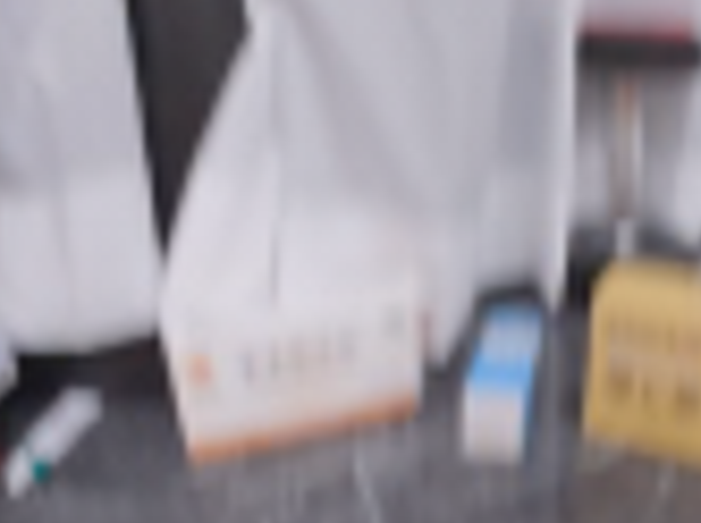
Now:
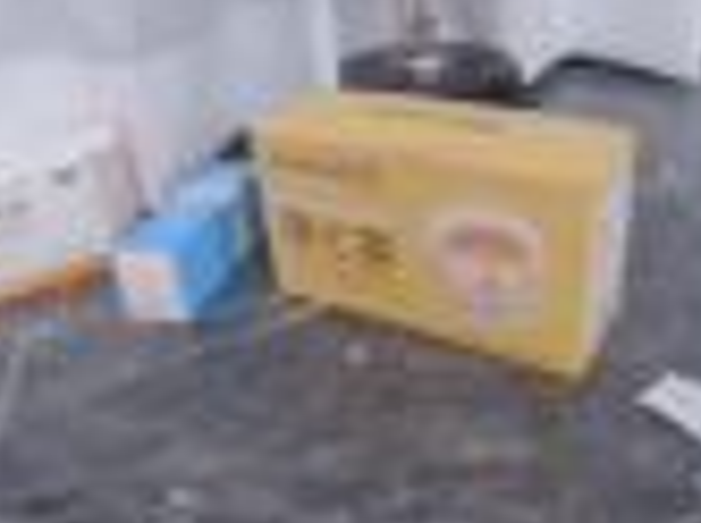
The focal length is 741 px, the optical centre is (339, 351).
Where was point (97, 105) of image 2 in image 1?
[399, 255]
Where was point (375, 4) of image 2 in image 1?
[590, 184]
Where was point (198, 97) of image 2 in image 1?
[474, 255]
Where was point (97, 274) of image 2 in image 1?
[408, 414]
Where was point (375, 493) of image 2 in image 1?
out of view
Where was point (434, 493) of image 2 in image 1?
out of view
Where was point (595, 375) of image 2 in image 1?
out of view
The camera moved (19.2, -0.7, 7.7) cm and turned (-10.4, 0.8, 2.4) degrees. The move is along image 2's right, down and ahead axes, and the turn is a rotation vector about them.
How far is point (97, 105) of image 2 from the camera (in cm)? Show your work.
Match in image 1: (399, 255)
Lens distortion: too large to triangulate
Depth by eye ≈ 44.2 cm
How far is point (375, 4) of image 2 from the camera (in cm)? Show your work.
Match in image 1: (590, 184)
Lens distortion: too large to triangulate
Depth by eye ≈ 58.5 cm
